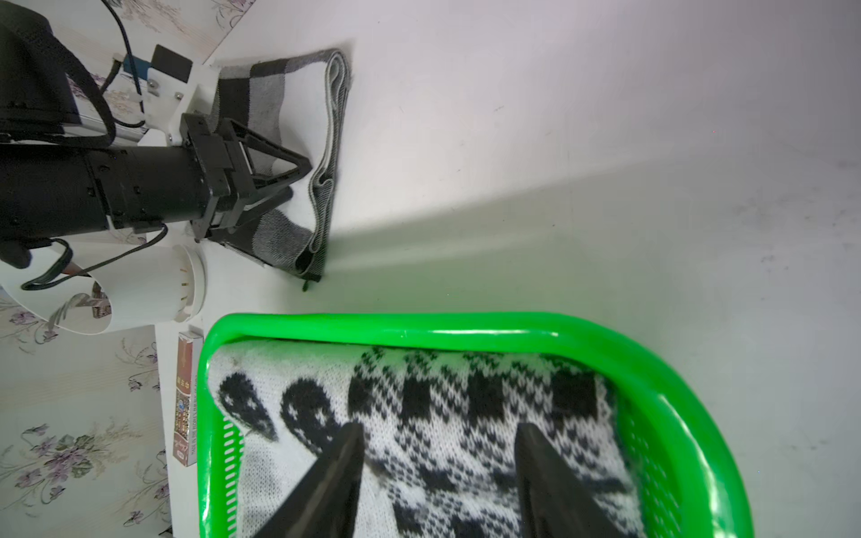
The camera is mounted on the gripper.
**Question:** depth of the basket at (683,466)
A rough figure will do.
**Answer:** 11 cm.

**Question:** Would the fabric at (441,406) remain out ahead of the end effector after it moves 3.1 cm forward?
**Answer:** Yep.

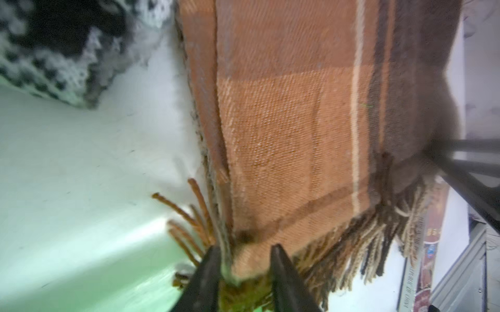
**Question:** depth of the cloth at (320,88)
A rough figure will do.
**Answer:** 11 cm.

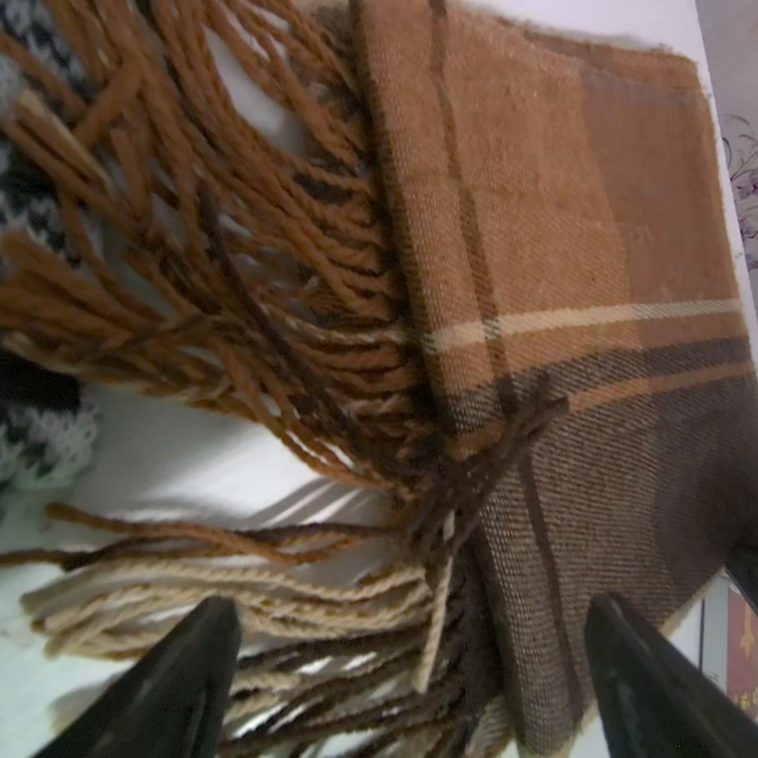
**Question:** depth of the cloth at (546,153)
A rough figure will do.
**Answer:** 18 cm.

